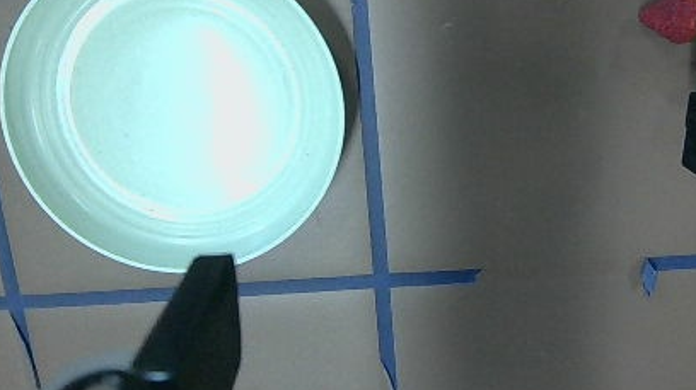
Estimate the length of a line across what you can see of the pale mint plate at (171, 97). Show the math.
Real size ≈ 19.5 cm
Edges: (0, 105), (342, 105)
Size in the image = 342 − 0 = 342 px
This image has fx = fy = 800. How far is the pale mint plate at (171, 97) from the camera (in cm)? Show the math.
Distance = focal length × real size ÷ size in the image = 800 × 19.5 ÷ 342 = 45.6 cm
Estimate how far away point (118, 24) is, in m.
0.46
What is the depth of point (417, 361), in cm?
52.2
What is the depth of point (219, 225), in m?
0.49
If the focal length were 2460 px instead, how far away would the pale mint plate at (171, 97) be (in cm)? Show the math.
Distance = focal length × real size ÷ size in the image = 2460 × 19.5 ÷ 342 = 140.3 cm
